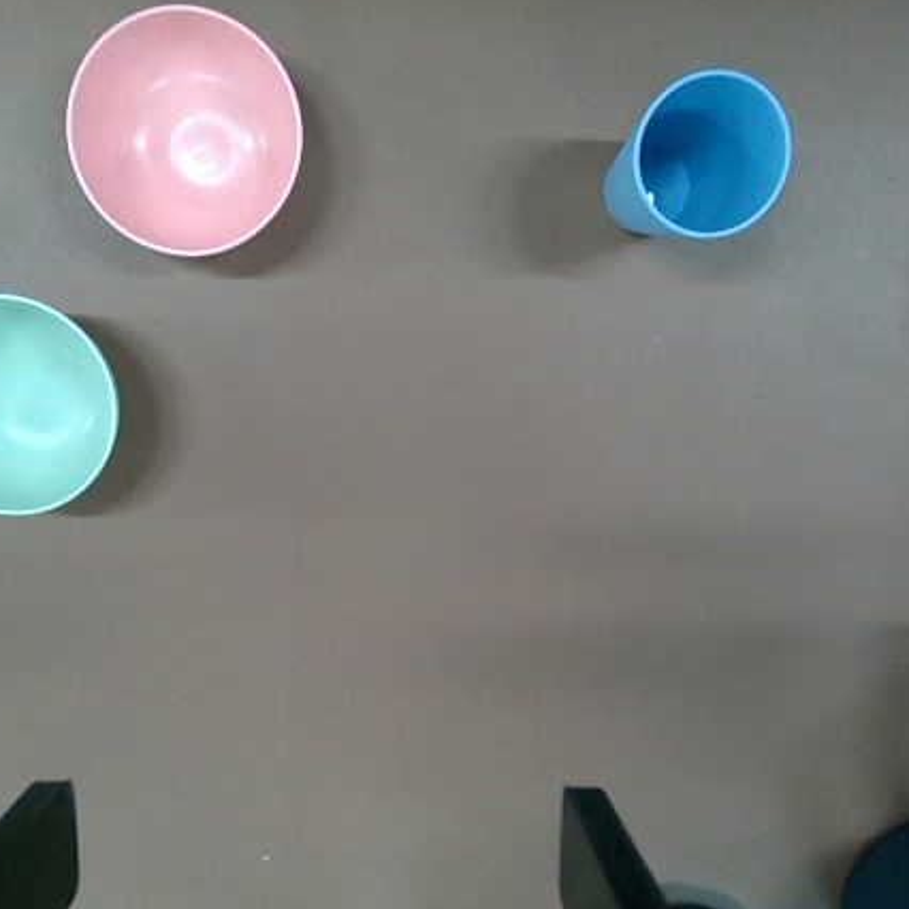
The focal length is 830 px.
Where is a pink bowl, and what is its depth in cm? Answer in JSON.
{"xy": [184, 129], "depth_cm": 51.1}
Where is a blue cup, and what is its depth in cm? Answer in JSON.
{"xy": [707, 156], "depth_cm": 49.9}
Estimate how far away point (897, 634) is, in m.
0.60
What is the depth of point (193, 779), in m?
0.61
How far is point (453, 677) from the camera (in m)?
0.60
